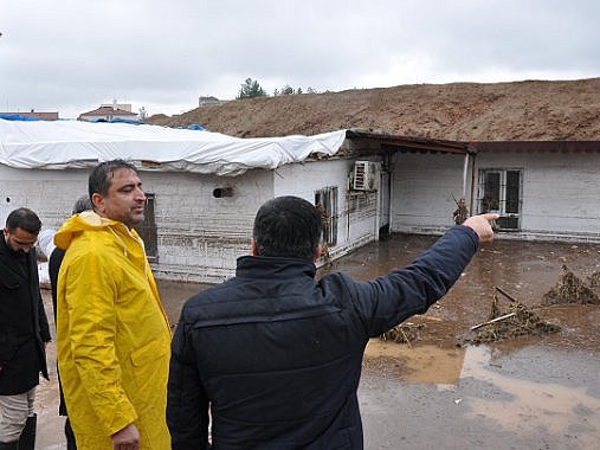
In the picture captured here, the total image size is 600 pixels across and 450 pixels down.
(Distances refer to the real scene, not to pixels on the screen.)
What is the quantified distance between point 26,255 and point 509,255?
436 inches

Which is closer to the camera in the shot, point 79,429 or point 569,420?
point 79,429

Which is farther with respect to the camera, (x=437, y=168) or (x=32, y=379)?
(x=437, y=168)

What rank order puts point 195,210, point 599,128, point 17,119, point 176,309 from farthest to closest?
point 599,128 > point 17,119 > point 195,210 > point 176,309

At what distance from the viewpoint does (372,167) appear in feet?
42.7

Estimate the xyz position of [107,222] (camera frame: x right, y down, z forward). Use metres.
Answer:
(-0.85, -0.01, 2.58)

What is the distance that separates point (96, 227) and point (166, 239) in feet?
26.3

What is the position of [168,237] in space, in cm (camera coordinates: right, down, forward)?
(-233, 22, 1039)

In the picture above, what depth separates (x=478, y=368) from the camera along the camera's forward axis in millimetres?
6324

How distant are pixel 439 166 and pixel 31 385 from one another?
43.6 feet

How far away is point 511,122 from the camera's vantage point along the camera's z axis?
29.2 meters

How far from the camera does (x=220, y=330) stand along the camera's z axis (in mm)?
1746

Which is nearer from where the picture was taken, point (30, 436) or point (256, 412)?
point (256, 412)

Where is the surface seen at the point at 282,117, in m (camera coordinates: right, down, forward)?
(-1.12, -6.73, 37.05)

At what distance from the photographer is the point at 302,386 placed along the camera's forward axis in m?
1.77

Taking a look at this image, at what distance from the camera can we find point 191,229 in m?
10.2

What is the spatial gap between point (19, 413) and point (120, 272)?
64.3 inches

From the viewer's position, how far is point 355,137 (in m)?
12.9

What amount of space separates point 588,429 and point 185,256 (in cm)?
705

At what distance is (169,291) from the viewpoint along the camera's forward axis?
9.70 meters

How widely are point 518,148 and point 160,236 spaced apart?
8.44 meters

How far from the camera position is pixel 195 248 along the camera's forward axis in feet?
33.6

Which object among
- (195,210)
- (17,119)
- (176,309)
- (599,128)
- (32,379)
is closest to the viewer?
(32,379)
